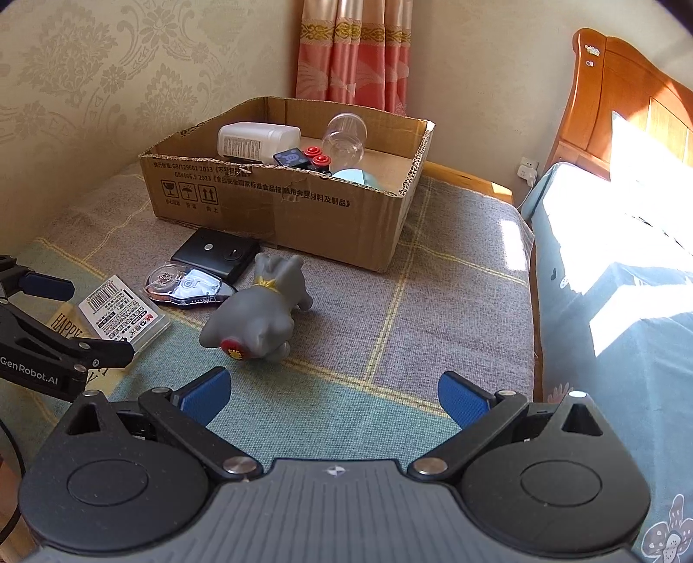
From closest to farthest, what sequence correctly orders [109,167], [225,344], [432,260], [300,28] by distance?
[225,344], [432,260], [109,167], [300,28]

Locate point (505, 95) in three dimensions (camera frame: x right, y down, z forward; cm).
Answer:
(70.8, -83.8, 100.7)

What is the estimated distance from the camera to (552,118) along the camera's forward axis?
3.223ft

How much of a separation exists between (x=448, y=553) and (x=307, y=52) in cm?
97.4

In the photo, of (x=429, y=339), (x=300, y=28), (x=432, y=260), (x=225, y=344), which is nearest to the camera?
(x=225, y=344)

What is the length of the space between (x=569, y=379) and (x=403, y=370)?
1.940ft

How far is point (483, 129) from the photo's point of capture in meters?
1.153

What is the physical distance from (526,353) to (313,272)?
7.32 inches

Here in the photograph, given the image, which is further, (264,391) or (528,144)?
(528,144)

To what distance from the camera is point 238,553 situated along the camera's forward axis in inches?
1.28

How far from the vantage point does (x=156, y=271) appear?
238 millimetres

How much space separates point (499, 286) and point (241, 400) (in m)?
0.235

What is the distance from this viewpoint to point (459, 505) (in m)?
0.043

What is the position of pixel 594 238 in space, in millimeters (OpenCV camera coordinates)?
(663, -148, 616)

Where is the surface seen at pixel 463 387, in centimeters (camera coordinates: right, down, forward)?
(4.8, 3.4, 11.2)

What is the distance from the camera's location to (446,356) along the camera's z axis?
0.711 ft

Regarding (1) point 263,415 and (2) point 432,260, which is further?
(2) point 432,260

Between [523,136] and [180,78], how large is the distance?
1320 millimetres

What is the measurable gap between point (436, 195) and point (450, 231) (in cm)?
7.5

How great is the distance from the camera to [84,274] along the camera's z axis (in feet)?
0.816

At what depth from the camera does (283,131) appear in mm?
319

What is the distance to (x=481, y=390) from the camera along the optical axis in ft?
0.339

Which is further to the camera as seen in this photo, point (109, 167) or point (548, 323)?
point (548, 323)
